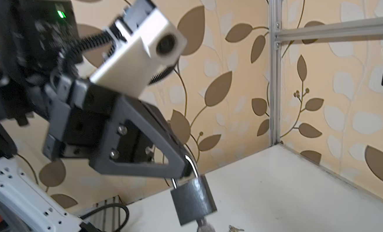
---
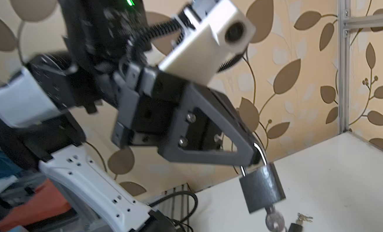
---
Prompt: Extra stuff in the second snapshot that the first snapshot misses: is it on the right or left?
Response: left

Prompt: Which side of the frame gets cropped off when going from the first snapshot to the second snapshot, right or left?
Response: right

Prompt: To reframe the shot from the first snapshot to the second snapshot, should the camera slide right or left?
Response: left

